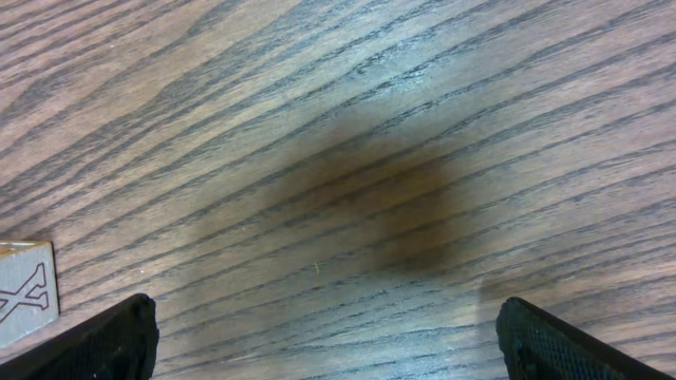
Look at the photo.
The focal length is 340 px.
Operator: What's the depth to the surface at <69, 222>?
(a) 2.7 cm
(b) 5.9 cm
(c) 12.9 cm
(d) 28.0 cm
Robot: c
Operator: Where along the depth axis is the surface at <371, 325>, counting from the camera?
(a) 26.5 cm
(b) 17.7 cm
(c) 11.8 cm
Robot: c
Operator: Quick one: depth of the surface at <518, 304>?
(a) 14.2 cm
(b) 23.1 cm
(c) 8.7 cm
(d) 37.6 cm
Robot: c
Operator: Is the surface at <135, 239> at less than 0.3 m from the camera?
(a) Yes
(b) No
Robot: a
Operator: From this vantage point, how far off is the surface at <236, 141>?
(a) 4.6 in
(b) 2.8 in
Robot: a
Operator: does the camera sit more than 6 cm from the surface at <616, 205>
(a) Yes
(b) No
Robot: a
